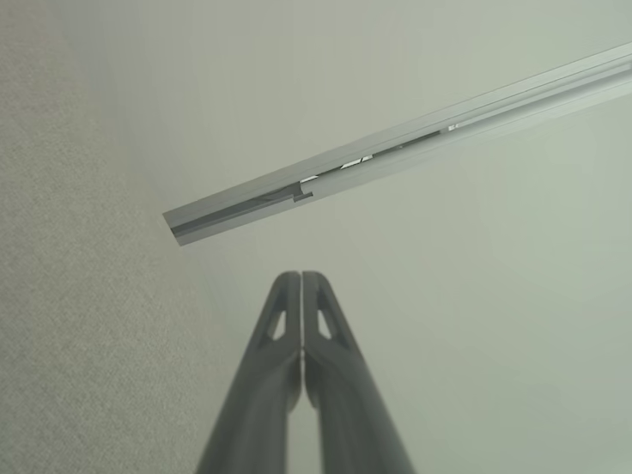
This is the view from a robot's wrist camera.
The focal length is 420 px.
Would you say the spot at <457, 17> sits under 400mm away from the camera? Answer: no
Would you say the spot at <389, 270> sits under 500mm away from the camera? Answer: no
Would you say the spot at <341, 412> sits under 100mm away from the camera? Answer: yes
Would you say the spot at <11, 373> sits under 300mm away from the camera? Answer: yes
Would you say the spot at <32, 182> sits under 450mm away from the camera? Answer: yes
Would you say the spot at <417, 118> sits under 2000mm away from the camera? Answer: yes
